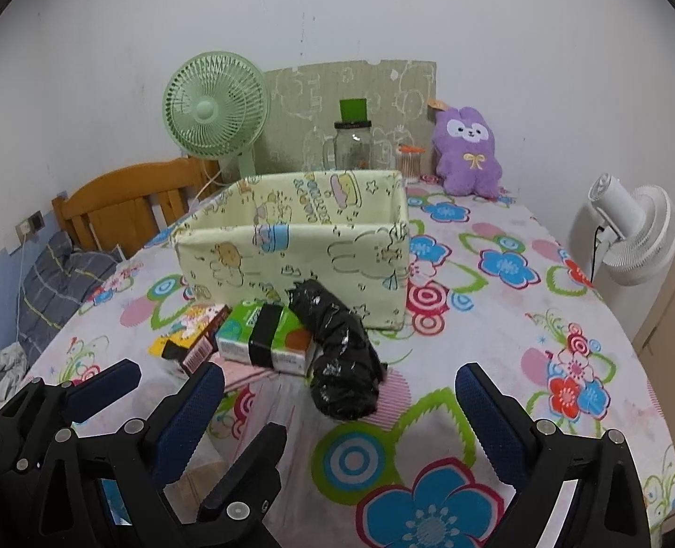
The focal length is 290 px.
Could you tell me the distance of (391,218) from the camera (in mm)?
311

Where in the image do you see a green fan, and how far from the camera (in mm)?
(214, 108), 405 mm

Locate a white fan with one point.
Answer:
(632, 240)

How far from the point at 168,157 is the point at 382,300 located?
2.603 ft

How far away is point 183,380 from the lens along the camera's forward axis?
0.208 metres

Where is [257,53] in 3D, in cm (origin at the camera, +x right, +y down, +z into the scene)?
(-19.1, -53.0, 52.3)

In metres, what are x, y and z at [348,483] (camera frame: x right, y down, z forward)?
(0.006, 0.123, 0.137)

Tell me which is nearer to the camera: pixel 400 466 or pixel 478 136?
pixel 400 466

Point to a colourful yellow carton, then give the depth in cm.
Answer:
[191, 332], 21.5 cm

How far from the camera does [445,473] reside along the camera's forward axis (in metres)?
0.134

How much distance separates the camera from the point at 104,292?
0.337 m

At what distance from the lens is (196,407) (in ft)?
0.270

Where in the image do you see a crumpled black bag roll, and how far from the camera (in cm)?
(341, 351), 17.0 cm

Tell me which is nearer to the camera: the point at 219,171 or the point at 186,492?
the point at 186,492

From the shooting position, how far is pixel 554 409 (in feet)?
0.494

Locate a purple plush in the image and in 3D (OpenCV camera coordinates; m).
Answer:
(468, 150), at (0.252, -0.242, 0.482)

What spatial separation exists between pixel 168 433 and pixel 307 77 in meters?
0.701

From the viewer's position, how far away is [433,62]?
0.491 meters

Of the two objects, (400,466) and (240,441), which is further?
(240,441)

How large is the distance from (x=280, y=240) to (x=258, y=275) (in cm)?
3.9

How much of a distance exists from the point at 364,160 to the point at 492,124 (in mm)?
342

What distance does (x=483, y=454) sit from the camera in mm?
139

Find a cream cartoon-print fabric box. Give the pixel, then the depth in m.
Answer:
(294, 254), 0.207 m
